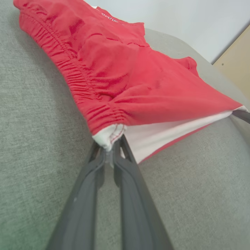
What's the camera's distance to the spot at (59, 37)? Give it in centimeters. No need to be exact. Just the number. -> 17
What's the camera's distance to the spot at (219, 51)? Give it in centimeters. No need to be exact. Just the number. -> 108
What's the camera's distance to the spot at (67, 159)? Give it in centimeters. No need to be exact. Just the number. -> 12
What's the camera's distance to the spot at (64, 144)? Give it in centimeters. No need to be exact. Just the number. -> 13
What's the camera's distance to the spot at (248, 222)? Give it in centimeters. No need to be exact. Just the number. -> 21
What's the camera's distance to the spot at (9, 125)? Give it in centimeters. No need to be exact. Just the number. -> 11
